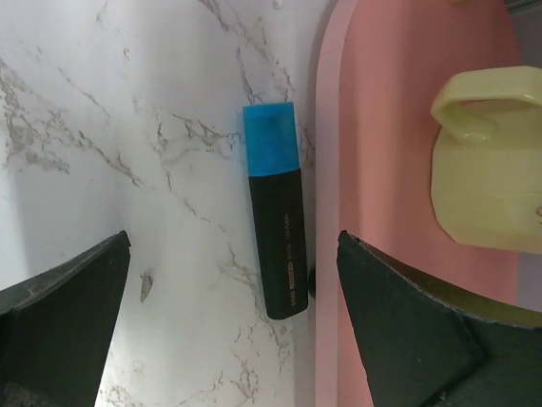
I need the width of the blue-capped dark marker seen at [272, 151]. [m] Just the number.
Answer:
0.025
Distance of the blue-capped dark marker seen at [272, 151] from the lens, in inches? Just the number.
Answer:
6.7
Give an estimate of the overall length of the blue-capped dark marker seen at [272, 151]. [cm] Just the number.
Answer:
10.5
